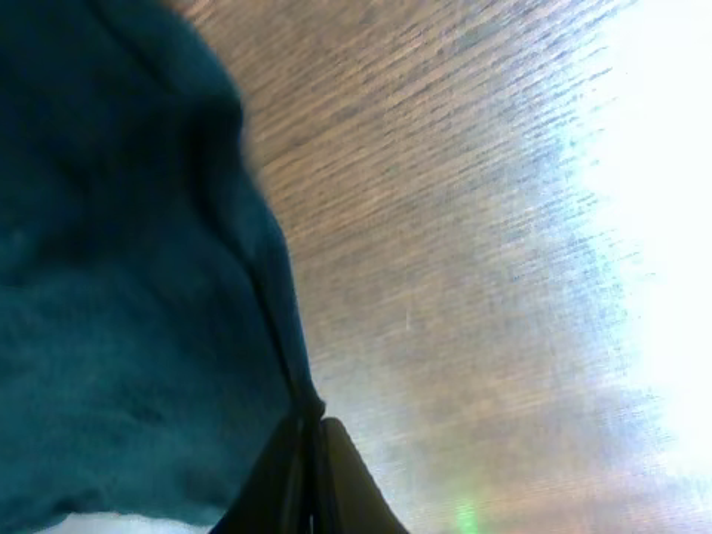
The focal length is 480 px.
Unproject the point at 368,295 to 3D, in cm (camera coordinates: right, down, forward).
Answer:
(0.3, 0.8, 13.4)

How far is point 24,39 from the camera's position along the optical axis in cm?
9.7

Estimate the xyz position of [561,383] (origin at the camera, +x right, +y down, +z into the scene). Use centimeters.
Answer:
(6.1, 3.5, 15.2)

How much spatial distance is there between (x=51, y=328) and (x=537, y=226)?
0.474 feet

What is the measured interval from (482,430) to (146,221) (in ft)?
0.41

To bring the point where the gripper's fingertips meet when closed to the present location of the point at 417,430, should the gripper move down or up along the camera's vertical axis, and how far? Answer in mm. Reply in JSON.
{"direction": "down", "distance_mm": 22}

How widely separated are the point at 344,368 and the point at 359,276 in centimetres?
3.6

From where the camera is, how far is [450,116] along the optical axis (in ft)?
0.34

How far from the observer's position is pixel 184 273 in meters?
0.13

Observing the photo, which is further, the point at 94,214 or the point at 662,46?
the point at 94,214

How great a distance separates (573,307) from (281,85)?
9.5cm

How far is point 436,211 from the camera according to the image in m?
0.12

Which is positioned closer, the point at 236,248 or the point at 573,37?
the point at 573,37

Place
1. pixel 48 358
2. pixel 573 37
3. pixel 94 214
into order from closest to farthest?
pixel 573 37 → pixel 94 214 → pixel 48 358

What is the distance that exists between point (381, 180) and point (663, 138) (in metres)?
0.06

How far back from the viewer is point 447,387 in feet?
0.51

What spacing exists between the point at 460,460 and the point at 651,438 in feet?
0.20

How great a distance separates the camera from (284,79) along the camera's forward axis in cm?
10.0

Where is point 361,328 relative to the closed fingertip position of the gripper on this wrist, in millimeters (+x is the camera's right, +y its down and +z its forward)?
(11, -17, 47)

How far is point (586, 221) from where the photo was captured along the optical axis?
11.9 centimetres

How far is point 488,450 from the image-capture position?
173 millimetres

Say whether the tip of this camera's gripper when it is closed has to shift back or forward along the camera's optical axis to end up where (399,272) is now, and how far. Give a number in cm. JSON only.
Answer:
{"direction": "forward", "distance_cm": 3.5}

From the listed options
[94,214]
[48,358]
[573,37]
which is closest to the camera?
[573,37]

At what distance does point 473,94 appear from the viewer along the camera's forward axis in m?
0.10

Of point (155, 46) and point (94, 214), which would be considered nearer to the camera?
point (155, 46)

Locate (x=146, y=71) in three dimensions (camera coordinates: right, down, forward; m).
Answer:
(-0.046, -0.043, 0.100)

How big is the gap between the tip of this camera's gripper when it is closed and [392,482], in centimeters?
10.8
